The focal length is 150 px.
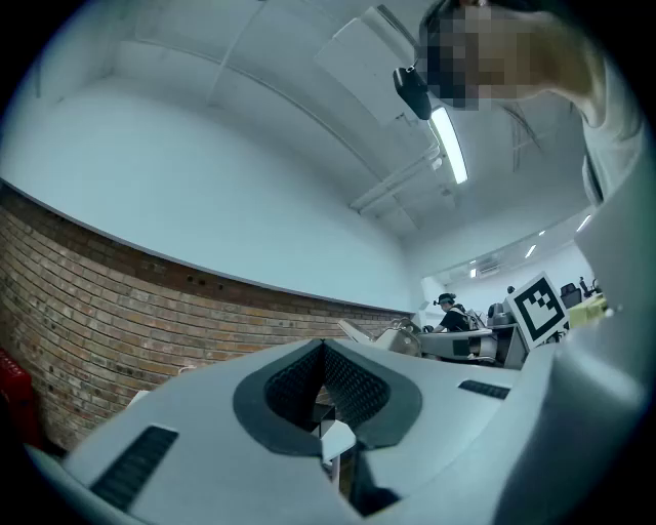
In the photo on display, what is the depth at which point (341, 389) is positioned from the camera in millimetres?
79

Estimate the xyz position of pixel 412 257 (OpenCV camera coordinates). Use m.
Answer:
(1.870, -0.105, 3.188)

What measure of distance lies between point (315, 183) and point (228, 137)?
108.4 centimetres

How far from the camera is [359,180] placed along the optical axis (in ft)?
7.390

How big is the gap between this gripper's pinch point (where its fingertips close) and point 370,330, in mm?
1910

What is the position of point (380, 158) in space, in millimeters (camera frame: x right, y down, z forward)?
(787, -1569, 2004)

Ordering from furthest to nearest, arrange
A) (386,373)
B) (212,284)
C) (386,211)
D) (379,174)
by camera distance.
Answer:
(386,211) > (379,174) > (212,284) > (386,373)

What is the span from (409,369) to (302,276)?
116.2 centimetres

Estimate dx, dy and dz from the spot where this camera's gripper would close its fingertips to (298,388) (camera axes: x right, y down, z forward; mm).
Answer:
(-25, 20, -35)

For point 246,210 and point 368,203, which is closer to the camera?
point 246,210

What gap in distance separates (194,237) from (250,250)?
36.0 centimetres

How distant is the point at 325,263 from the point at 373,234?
4.457 feet

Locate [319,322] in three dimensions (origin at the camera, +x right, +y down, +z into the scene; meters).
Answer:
(-0.080, 0.531, 1.315)

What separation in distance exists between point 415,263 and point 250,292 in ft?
10.580

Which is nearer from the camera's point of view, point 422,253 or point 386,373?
point 386,373

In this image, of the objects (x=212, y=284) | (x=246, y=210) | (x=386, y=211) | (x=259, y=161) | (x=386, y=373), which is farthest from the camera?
(x=386, y=211)

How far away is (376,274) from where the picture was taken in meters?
2.067

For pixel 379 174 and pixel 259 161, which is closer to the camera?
pixel 259 161

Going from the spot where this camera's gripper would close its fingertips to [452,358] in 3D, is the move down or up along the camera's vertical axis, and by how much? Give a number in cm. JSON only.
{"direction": "down", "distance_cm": 6.4}

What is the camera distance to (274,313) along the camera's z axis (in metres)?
1.069

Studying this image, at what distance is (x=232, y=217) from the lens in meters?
0.941

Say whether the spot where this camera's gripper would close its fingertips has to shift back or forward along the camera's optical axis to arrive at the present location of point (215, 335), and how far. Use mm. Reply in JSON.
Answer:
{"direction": "forward", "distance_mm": 645}

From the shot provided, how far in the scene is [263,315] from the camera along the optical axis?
3.317 feet

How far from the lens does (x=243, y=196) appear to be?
104.9 centimetres

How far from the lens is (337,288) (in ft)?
4.690

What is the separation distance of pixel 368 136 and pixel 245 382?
99.17 inches

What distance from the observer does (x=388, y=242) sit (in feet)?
9.386
